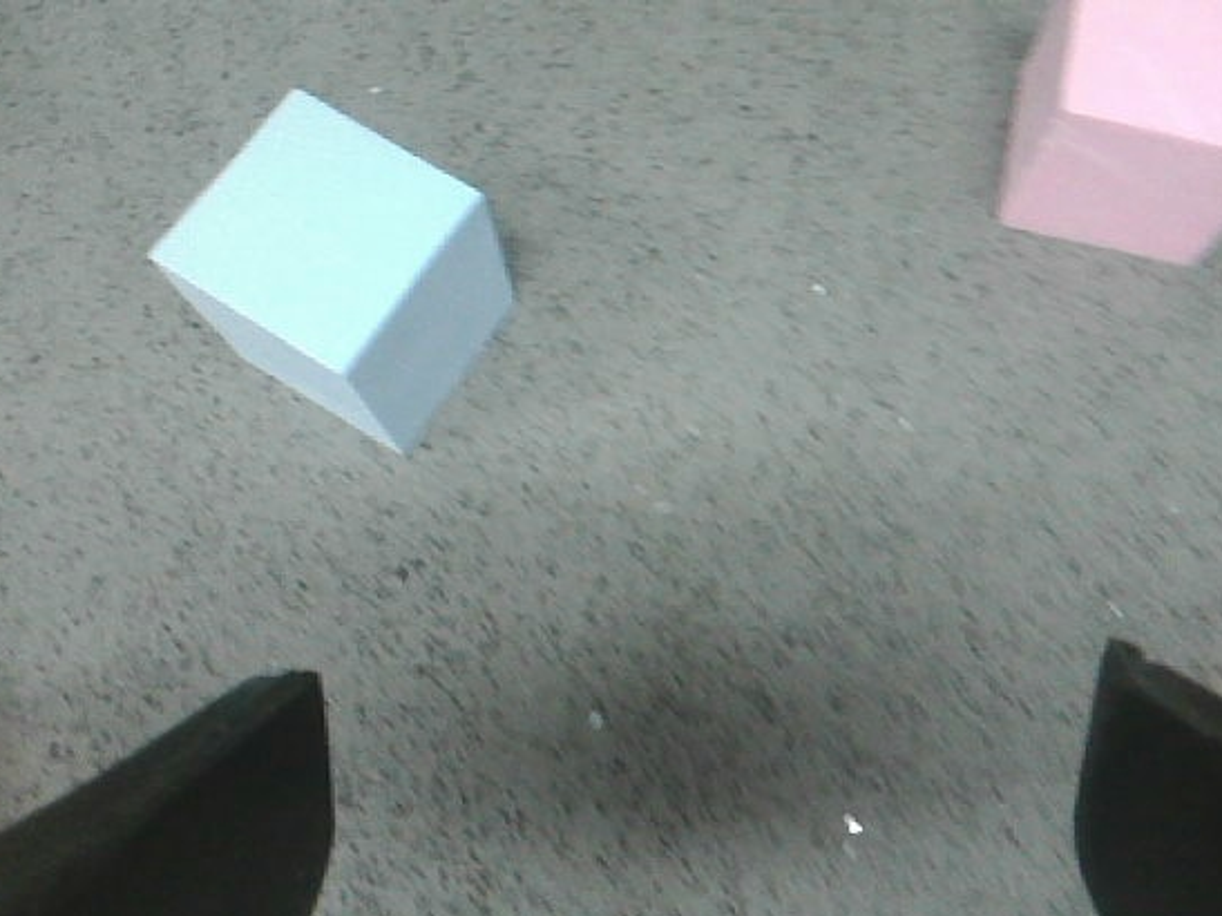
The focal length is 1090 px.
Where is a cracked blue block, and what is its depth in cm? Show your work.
Location: (338, 258)
Opposite edges: (218, 179), (478, 352)
Size in the image = √((478 - 218)² + (352 - 179)²) = 312 px
Actual size ≈ 8.3 cm
Distance = focal length · actual size / size in the image = 1090 · 8.3 / 312 = 29.0 cm
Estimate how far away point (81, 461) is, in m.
0.321
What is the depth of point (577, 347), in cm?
33.8
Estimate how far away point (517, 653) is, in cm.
30.9
